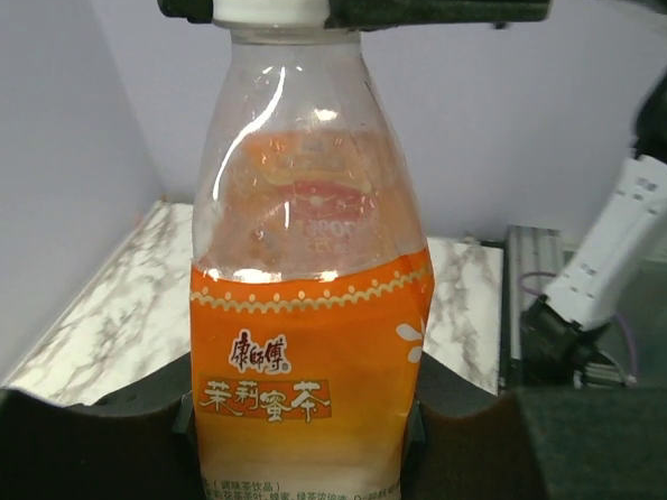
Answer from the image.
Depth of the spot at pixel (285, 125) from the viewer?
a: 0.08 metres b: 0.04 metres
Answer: a
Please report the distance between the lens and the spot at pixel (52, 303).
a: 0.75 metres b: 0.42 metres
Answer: a
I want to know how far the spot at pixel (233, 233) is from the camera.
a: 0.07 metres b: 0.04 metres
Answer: a
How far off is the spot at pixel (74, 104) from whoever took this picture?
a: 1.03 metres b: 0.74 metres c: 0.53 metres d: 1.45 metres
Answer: b
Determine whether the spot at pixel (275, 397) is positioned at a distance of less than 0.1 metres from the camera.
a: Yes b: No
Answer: a
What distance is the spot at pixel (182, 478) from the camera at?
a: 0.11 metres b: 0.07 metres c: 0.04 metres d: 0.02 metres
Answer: b
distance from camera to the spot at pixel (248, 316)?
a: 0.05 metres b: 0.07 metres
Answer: b
